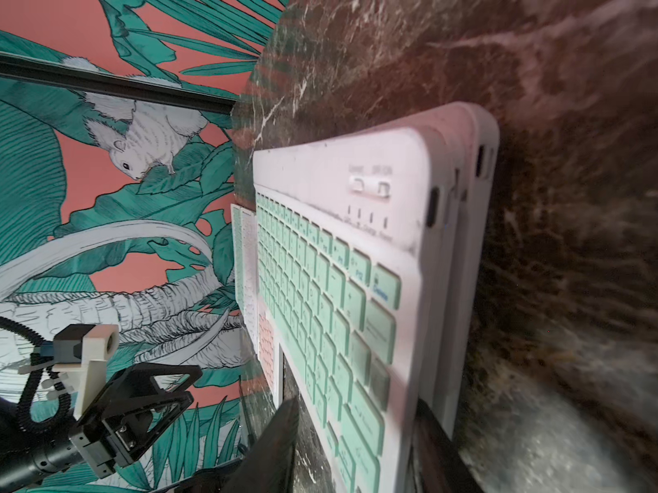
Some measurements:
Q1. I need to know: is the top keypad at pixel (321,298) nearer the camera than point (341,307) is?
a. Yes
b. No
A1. b

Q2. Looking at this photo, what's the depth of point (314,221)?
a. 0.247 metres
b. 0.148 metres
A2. b

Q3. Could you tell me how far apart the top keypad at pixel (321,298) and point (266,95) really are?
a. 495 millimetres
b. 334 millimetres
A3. b

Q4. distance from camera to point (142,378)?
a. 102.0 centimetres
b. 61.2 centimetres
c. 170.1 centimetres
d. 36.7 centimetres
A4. d

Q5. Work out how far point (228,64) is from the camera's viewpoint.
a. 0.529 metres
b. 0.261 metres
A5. a

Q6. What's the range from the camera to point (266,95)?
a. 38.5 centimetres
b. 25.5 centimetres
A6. a

